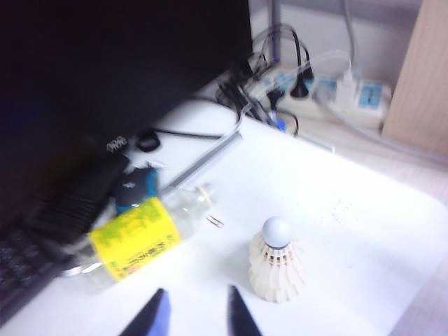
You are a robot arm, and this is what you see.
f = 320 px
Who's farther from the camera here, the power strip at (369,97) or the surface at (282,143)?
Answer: The power strip at (369,97).
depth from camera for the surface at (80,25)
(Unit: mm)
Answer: 301 millimeters.
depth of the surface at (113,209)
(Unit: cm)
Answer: 44 centimeters.
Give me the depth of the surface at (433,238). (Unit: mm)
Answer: 368 millimeters.
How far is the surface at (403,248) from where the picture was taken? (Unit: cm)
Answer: 36 centimeters.
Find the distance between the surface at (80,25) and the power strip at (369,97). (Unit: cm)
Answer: 49 centimeters.
